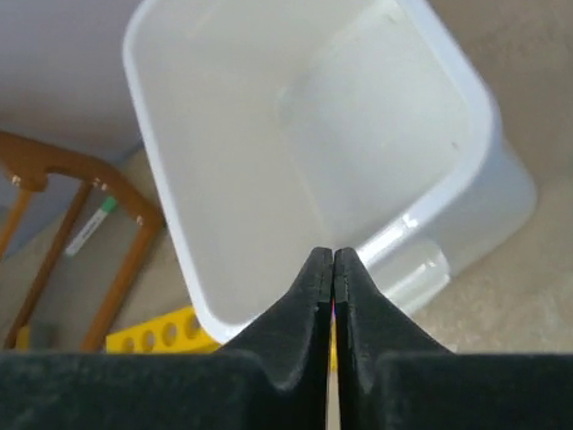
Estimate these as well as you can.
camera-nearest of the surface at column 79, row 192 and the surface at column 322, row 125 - The surface at column 322, row 125
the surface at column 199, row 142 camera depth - 470 millimetres
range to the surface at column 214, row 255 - 399 millimetres
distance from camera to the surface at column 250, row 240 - 441 millimetres
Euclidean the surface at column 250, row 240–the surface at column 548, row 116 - 258 millimetres
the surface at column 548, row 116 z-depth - 412 millimetres
